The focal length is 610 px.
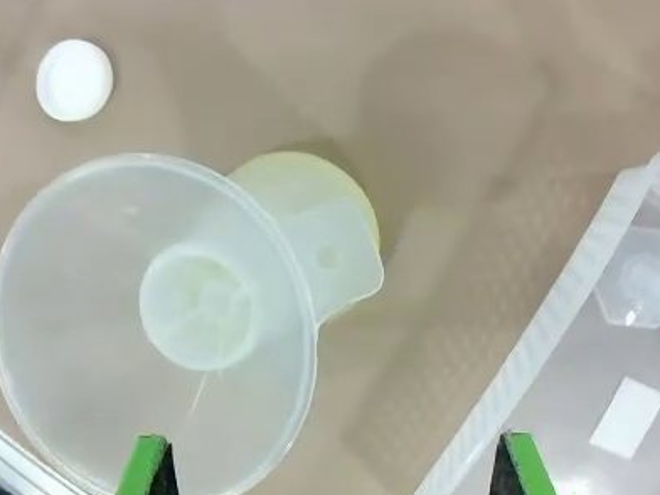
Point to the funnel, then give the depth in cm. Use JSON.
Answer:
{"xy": [155, 327], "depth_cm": 20.7}

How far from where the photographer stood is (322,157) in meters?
0.359

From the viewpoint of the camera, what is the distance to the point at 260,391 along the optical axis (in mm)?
179

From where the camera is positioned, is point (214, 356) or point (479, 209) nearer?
point (214, 356)

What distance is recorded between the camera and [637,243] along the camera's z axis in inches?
13.36

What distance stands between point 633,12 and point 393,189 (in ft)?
0.614

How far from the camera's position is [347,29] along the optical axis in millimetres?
345

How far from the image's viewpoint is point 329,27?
0.346 meters

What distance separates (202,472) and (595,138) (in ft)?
0.944

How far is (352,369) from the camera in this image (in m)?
0.376

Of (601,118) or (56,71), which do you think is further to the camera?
(56,71)

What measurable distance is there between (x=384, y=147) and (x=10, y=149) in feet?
0.845

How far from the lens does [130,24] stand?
1.183ft

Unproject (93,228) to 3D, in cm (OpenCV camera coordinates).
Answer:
(-7.0, -0.7, 17.3)

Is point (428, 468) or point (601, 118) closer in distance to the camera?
point (601, 118)

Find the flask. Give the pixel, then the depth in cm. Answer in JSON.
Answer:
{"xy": [317, 223], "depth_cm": 14.8}

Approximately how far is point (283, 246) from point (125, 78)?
0.892 feet

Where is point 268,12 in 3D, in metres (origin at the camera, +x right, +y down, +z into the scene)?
(-0.036, -0.142, 0.349)

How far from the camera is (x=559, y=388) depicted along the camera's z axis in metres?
0.358
